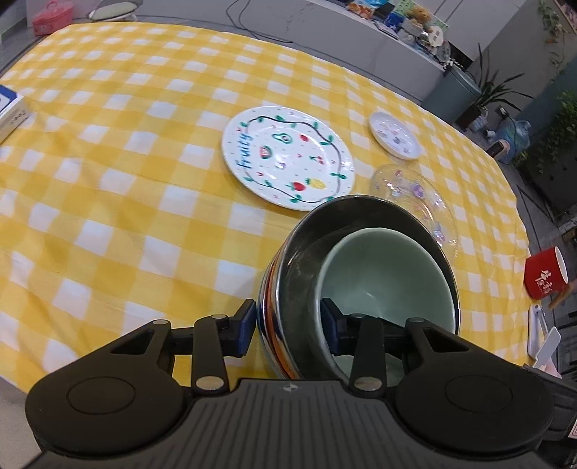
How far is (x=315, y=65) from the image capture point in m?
0.406

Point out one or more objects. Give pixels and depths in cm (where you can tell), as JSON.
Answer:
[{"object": "steel bowl", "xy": [306, 252]}, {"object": "white box", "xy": [9, 111]}, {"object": "pale green bowl", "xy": [382, 274], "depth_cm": 15.8}, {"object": "red mug", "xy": [544, 274]}, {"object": "grey counter", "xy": [324, 33], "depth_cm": 118.9}]

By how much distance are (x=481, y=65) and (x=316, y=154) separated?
201.5cm

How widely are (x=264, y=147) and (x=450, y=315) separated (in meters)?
0.228

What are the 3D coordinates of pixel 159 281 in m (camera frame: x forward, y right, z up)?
(0.183, -0.097, -0.030)

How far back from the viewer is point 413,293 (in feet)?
0.493

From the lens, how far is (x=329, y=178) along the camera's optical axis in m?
0.279

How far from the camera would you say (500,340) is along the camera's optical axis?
287 millimetres

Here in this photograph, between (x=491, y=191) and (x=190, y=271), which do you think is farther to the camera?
(x=491, y=191)

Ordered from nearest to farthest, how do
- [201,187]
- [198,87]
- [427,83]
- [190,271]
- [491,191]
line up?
[190,271] → [201,187] → [198,87] → [491,191] → [427,83]

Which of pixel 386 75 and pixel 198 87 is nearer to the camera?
pixel 198 87

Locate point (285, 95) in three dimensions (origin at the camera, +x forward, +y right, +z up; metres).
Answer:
(0.331, -0.007, 0.199)

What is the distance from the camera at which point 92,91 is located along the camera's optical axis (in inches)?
9.02

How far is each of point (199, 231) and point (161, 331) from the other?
0.137 metres

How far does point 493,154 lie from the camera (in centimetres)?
145.0

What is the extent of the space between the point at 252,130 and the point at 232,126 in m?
0.023

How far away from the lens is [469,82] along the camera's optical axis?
3.676 feet

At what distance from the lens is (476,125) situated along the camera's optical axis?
165.7 cm
